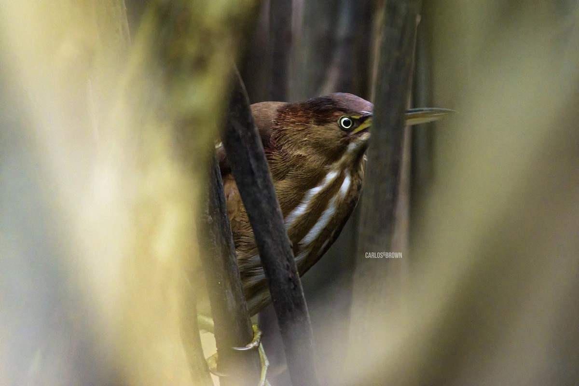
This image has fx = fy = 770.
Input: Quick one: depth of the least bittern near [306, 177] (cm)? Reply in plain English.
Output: Measured from the camera, the least bittern near [306, 177] is 39.7 cm away.
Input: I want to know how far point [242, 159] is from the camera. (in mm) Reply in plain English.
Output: Point [242, 159] lies at roughly 272 mm from the camera.
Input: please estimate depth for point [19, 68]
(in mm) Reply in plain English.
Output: From the lens, point [19, 68] is about 263 mm away.
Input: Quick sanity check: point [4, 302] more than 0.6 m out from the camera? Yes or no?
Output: No.
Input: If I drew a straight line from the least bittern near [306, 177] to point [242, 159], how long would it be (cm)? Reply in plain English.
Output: The real-world distance between the least bittern near [306, 177] and point [242, 159] is approximately 12.8 cm.
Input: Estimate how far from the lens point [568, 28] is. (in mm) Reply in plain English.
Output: The camera is separated from point [568, 28] by 319 mm.
